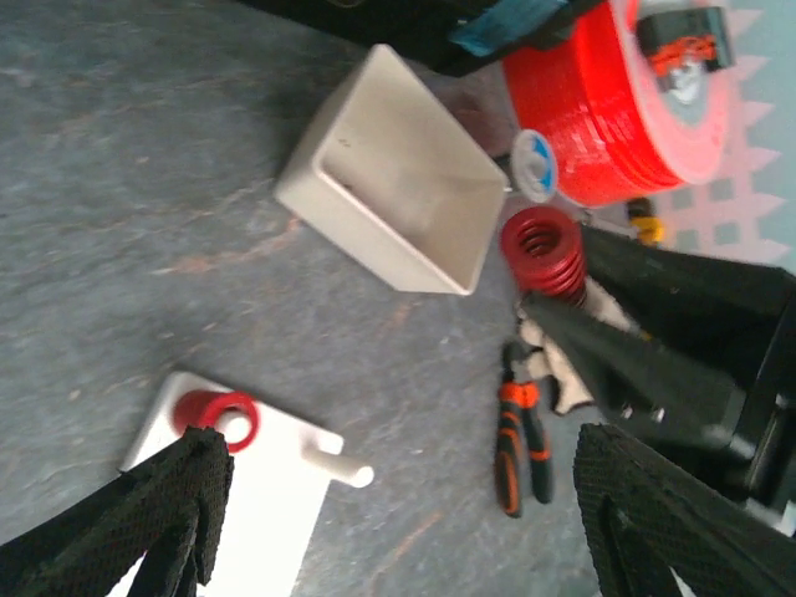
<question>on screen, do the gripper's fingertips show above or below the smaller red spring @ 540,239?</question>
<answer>below</answer>
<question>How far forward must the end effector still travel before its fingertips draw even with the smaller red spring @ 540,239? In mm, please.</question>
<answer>117 mm</answer>
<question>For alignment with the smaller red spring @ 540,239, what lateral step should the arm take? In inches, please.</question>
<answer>right: 2.1 in</answer>
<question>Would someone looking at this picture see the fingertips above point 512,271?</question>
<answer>no</answer>
